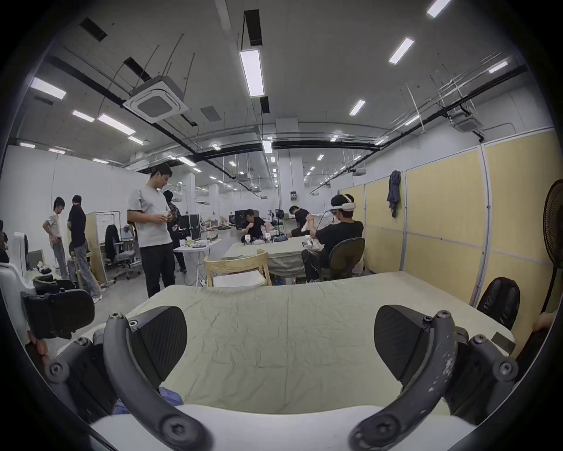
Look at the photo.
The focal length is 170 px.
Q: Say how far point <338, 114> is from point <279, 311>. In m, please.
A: 7.894 metres
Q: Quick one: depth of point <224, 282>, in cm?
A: 135.2 centimetres
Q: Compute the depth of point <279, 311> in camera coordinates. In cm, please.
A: 84.2 centimetres
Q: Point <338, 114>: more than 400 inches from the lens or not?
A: no
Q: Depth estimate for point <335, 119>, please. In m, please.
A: 6.561 metres
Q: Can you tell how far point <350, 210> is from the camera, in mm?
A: 1577 millimetres
